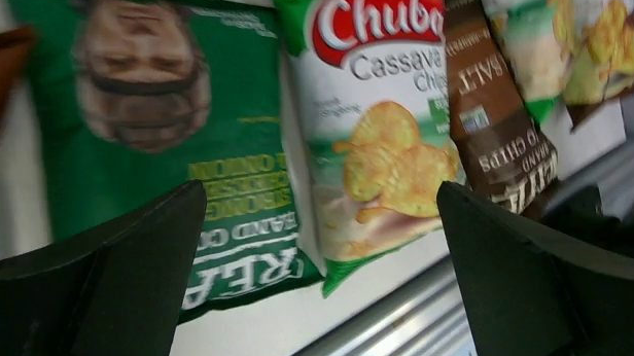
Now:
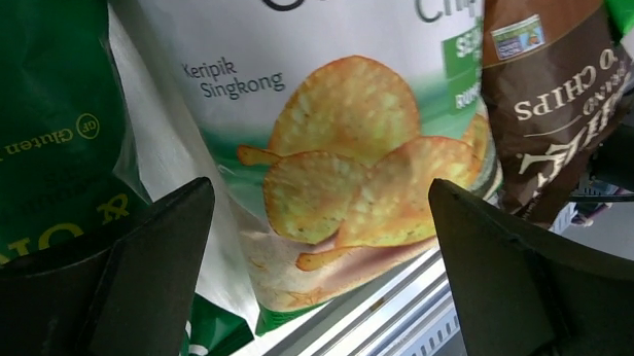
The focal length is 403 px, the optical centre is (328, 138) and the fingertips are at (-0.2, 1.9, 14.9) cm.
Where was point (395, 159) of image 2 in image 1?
[409, 154]
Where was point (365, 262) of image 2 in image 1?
[395, 225]
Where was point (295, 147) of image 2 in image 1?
[363, 141]
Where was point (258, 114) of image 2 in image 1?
[347, 124]
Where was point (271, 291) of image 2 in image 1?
[337, 244]
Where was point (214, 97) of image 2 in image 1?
[328, 116]
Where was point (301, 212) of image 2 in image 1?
[362, 178]
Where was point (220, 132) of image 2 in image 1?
[327, 135]
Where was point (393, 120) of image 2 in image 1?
[407, 133]
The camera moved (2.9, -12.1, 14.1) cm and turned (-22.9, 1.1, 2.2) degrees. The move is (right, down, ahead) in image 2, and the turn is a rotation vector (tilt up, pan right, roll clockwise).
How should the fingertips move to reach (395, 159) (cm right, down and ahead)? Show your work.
Match in image 1: (409, 154)
Lens distortion: small
Corrected for the turn = (409, 154) rotated by (22.9, -1.1, -2.2) degrees = (404, -17)
Shift in y = -17 - 159 = -176 px
Pixels from centre = -17 - 138 = -155 px
Depth = (focal length * move down - pixels from centre * move ahead) / shift = (403 * (-12.1) - (-155) * 14.1) / (-176) = (-4876.3 - (-2185.5)) / (-176) = -2690.8 / (-176) = 15.3 cm
Right of the camera = (x - centre x) * depth / focal length = (395 - 328) * 15.3 / 403 = 2.5 cm
Down from the camera = (y - centre y) * depth / focal length = (159 - 138) * 15.3 / 403 = 0.8 cm
From the fingertips = (right, down, depth) - fingertips = (2.5, 0.8, 15.3) - (-0.2, 1.9, 14.9) = (2.7, -1.1, 0.4) cm
Between the fingers? maybe
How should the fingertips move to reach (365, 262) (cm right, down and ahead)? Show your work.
Match in image 1: (395, 225)
Lens distortion: small
Corrected for the turn = (395, 225) rotated by (22.9, -1.1, -2.2) degrees = (387, 59)
Shift in y = 59 - 262 = -203 px
Pixels from centre = 59 - 138 = -79 px
Depth = (focal length * move down - pixels from centre * move ahead) / shift = (403 * (-12.1) - (-79) * 14.1) / (-203) = (-4876.3 - (-1113.9)) / (-203) = -3762.4 / (-203) = 18.5 cm
Right of the camera = (x - centre x) * depth / focal length = (365 - 328) * 18.5 / 403 = 1.7 cm
Down from the camera = (y - centre y) * depth / focal length = (262 - 138) * 18.5 / 403 = 5.7 cm
From the fingertips = (right, down, depth) - fingertips = (1.7, 5.7, 18.5) - (-0.2, 1.9, 14.9) = (1.9, 3.8, 3.6) cm
Between the fingers? no
